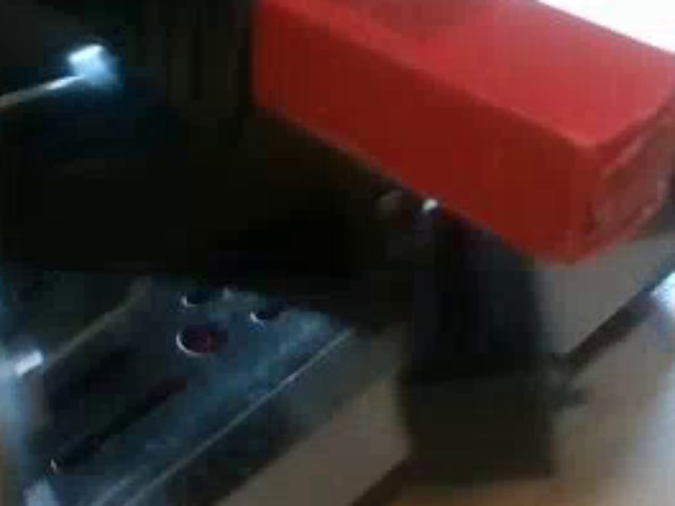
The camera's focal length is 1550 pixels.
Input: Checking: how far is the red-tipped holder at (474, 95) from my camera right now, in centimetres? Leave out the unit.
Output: 16.0
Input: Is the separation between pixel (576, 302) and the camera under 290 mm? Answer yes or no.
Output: no
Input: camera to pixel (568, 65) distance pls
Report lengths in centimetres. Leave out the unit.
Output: 16.4
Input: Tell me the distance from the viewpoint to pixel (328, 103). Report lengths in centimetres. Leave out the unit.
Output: 17.3
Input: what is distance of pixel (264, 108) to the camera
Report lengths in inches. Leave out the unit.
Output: 7.2
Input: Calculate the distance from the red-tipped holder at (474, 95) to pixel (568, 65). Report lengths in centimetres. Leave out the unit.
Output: 1.1
